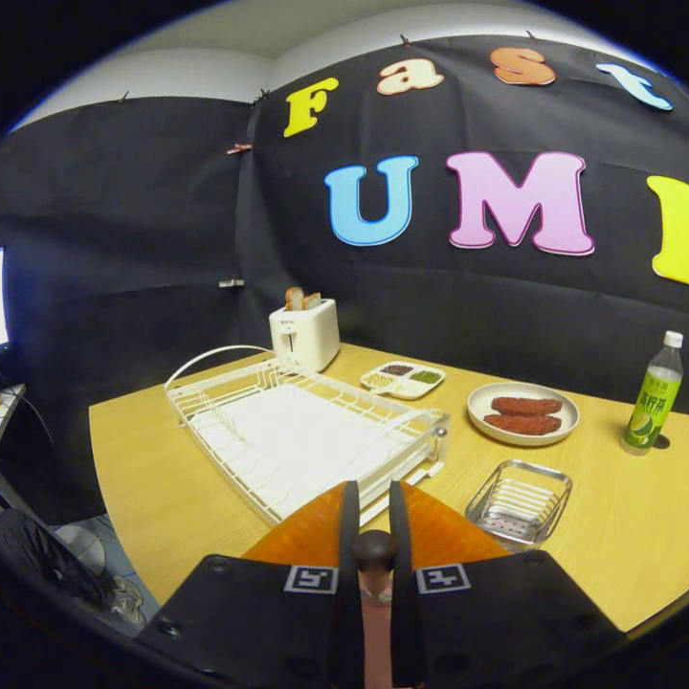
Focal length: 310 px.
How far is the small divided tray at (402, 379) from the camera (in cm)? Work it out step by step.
True size ≈ 15.9 cm
Edges: (365, 373), (437, 386)
Apparent size = sqrt((437 - 365)^2 + (386 - 373)^2) = 73 px
Distance = focal length * true size / apparent size = 310 * 15.9 / 73 = 67.5 cm
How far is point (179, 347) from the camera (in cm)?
97.6
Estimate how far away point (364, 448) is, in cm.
42.5
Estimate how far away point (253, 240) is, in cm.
105.3
